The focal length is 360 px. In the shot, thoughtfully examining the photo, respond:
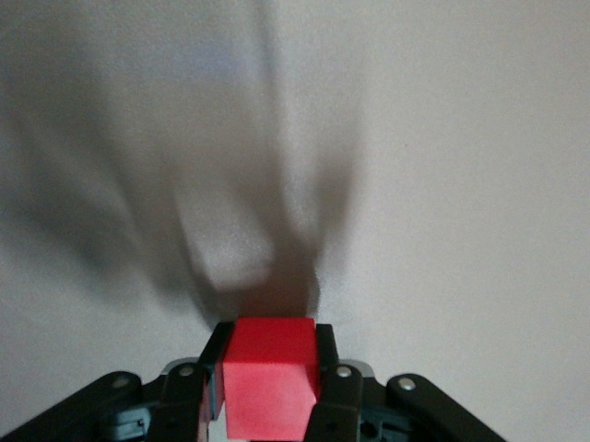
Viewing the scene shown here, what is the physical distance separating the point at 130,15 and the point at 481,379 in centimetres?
24.1

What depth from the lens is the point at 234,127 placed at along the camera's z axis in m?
0.118

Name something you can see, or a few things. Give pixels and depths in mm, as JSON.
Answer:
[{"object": "red cube", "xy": [272, 378], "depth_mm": 125}]

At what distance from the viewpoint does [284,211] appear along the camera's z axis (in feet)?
0.447

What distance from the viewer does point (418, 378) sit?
110mm

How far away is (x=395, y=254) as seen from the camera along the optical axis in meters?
0.154

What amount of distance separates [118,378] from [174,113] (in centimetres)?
8.5

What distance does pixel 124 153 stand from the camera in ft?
0.382

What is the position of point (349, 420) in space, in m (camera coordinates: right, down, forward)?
(0.013, 0.048, 0.087)

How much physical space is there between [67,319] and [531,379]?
0.253m

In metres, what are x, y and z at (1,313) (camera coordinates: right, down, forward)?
(-0.114, 0.034, 0.137)

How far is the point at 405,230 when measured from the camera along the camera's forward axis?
14.9 centimetres

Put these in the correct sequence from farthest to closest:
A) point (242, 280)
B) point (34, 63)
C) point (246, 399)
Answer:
point (242, 280), point (246, 399), point (34, 63)

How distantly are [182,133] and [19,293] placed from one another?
0.090 meters

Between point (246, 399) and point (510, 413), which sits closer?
point (246, 399)

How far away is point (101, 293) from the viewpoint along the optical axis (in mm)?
140

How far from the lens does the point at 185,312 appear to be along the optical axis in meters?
0.151

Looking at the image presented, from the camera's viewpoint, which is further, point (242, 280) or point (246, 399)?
point (242, 280)
